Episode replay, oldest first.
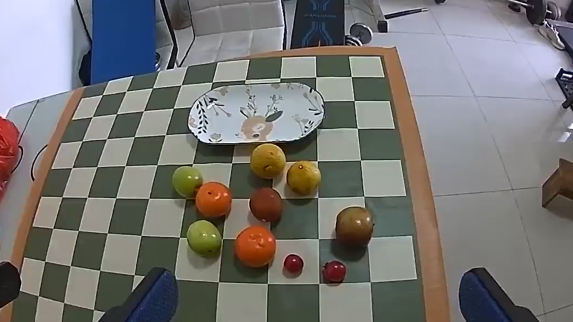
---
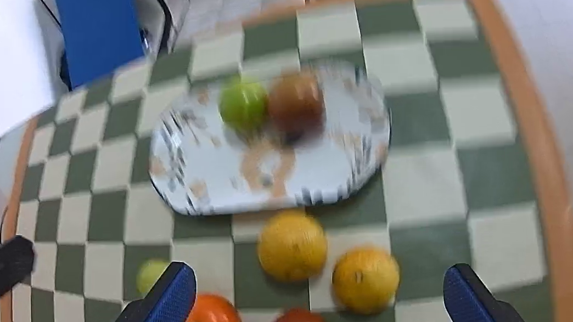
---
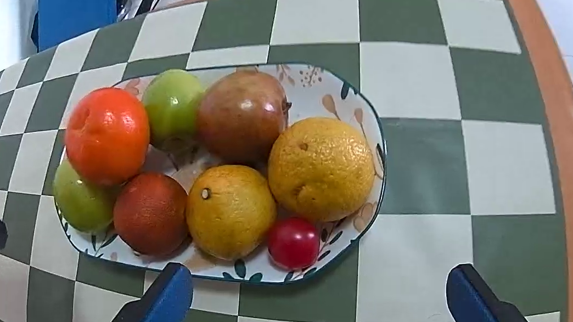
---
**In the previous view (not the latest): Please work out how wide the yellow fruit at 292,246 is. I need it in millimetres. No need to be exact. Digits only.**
62

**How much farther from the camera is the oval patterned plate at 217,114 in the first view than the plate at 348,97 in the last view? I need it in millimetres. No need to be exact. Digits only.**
447

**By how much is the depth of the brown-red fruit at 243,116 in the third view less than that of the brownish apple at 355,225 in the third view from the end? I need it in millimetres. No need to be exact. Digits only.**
307

